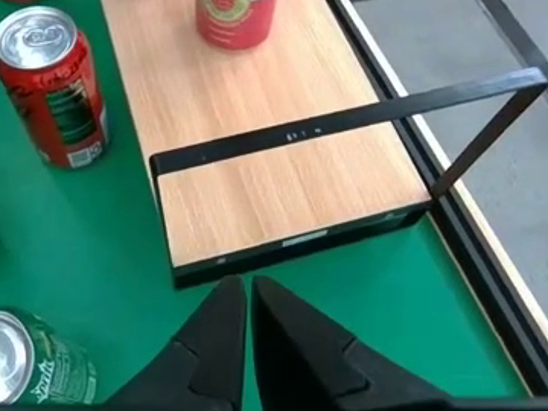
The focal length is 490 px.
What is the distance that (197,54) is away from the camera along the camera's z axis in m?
0.41

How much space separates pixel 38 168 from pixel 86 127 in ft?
0.24

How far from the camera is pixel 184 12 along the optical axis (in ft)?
1.42

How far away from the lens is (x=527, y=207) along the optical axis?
4.585ft

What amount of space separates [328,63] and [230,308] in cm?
36.7

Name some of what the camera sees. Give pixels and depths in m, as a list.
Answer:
- green felt (122, 312): 0.354 m

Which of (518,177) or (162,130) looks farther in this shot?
(518,177)

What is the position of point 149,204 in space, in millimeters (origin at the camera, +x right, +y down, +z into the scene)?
(-102, -1, 396)

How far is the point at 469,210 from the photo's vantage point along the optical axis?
40.9cm

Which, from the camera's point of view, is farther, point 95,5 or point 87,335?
point 95,5

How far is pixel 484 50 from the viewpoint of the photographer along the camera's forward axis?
1.64 meters

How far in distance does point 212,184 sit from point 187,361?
29.7 cm

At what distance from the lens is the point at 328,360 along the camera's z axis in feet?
0.23

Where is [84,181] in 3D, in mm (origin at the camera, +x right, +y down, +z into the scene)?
(-158, -20, 397)

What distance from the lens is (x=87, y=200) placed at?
390 mm

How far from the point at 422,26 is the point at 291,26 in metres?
1.36

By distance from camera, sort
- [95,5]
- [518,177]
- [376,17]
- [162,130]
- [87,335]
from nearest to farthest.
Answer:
[87,335] → [162,130] → [95,5] → [518,177] → [376,17]

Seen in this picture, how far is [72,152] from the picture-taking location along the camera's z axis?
1.228 ft
